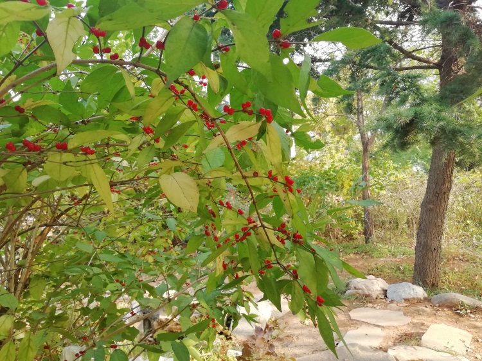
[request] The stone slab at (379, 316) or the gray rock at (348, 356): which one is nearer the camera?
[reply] That's the gray rock.
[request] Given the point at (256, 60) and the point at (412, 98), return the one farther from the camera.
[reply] Probably the point at (412, 98).
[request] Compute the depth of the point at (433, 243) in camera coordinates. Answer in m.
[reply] Looks like 5.25 m.
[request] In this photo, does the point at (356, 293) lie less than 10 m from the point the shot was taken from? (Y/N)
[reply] Y
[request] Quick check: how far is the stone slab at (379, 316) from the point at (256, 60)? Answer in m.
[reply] approx 3.88 m
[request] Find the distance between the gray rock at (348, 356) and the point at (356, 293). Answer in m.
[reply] The distance is about 1.63 m.
